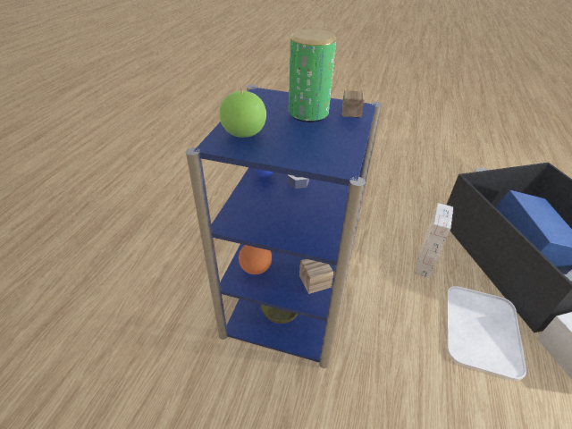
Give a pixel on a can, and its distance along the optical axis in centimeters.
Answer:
(311, 74), 53.3 centimeters

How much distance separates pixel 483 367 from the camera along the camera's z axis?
782 mm

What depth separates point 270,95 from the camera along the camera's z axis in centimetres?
66.2

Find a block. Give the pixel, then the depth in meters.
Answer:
(315, 275), 0.690 meters

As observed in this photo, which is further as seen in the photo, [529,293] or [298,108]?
[529,293]

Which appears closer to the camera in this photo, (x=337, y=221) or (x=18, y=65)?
(x=337, y=221)

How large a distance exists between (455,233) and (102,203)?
3.544 feet

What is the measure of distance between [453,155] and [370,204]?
486 mm

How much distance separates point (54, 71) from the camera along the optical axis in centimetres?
197.0

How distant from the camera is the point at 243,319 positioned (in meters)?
0.849

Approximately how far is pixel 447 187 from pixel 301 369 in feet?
2.731

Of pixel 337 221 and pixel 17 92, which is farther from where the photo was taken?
pixel 17 92

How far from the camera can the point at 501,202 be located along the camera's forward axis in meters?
1.008

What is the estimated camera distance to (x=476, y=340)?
829 millimetres

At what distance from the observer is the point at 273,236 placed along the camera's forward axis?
0.613 meters

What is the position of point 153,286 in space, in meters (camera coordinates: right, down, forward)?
(-0.332, 0.180, 0.926)

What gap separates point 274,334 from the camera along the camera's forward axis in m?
0.822

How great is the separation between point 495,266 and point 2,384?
3.728 ft

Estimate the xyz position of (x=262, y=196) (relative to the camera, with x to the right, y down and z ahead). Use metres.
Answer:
(-0.044, -0.034, 0.693)

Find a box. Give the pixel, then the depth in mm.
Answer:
(433, 239), 884 mm

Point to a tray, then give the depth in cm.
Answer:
[483,333], 84.3 cm
